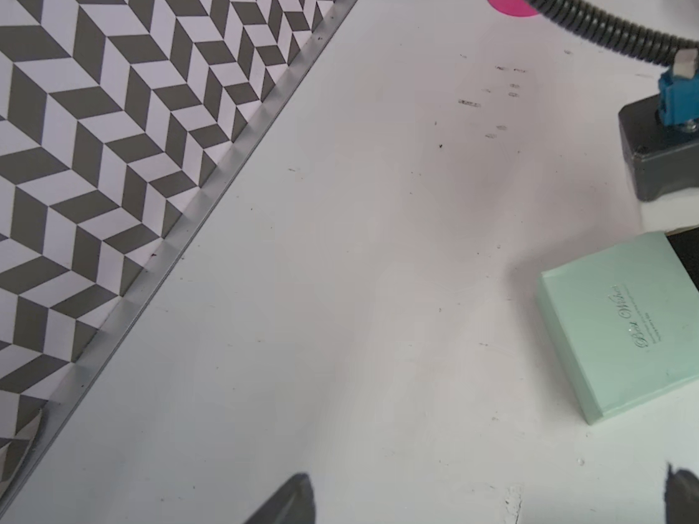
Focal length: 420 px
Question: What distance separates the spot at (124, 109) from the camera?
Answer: 33.9 centimeters

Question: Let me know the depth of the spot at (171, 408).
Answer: 32.3 centimeters

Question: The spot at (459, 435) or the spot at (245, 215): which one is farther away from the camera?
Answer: The spot at (245, 215)

